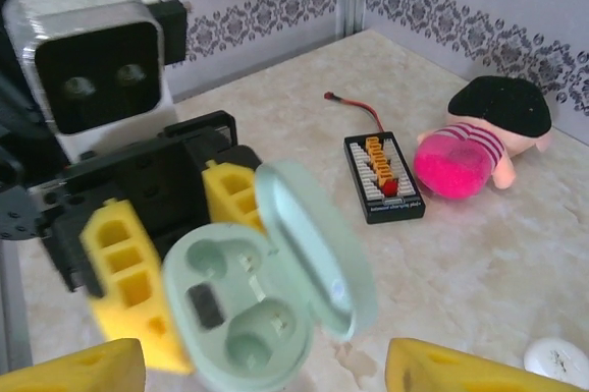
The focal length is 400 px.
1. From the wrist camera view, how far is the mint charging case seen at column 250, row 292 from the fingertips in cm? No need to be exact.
4 centimeters
